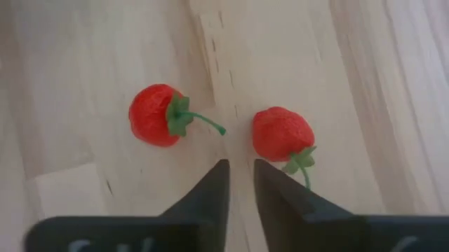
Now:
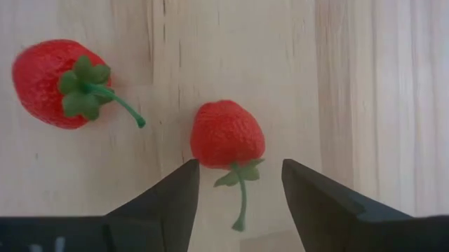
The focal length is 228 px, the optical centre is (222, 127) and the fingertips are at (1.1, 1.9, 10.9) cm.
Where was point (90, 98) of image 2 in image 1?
[180, 121]
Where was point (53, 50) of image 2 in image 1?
[155, 92]
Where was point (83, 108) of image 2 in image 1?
[178, 129]
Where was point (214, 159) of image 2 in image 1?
[275, 153]
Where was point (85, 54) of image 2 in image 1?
[173, 91]
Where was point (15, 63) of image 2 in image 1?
[132, 106]
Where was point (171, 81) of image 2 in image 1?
[229, 101]
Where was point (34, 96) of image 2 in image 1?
[147, 126]
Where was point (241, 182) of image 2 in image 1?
[302, 168]
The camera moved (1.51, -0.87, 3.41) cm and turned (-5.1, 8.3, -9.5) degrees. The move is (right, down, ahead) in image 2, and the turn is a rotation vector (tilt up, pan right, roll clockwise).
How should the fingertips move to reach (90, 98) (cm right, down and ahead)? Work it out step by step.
In image 1: (180, 121)
Lens distortion: small
Corrected for the turn = (180, 121) rotated by (5.1, -8.3, 9.5) degrees = (148, 90)
Parallax in x = 148 − 90 = 58 px
Pixels from centre = 148 − 222 = -74 px
Depth = (focal length × move right − pixels from centre × move ahead) / parallax = (228 × 1.51 − (-74) × 3.41) / 58 = (344.28 − (-252.34)) / 58 = 596.62 / 58 = 10.3 cm
Right of the camera = (x − centre x) × depth / focal length = (90 − 222) × 10.3 / 228 = -6.0 cm
Down from the camera = (y − centre y) × depth / focal length = (98 − 127) × 10.3 / 228 = -1.3 cm
Offset = (right, down, depth) − fingertips = (-6.0, -1.3, 10.3) − (1.1, 1.9, 10.9) = (-7.1, -3.2, -0.6) cm
If I closed now, would that point be between the fingertips? no
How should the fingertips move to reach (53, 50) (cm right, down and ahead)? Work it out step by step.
In image 1: (155, 92)
Lens distortion: small
Corrected for the turn = (155, 92) rotated by (5.1, -8.3, 9.5) degrees = (125, 54)
Parallax in x = 125 − 53 = 72 px
Pixels from centre = 125 − 222 = -97 px
Depth = (focal length × move right − pixels from centre × move ahead) / parallax = (228 × 1.51 − (-97) × 3.41) / 72 = (344.28 − (-330.77)) / 72 = 675.05 / 72 = 9.4 cm
Right of the camera = (x − centre x) × depth / focal length = (53 − 222) × 9.4 / 228 = -7.0 cm
Down from the camera = (y − centre y) × depth / focal length = (50 − 127) × 9.4 / 228 = -3.2 cm
Offset = (right, down, depth) − fingertips = (-7.0, -3.2, 9.4) − (1.1, 1.9, 10.9) = (-8.1, -5.1, -1.5) cm
If I closed now, would that point be between the fingertips? no
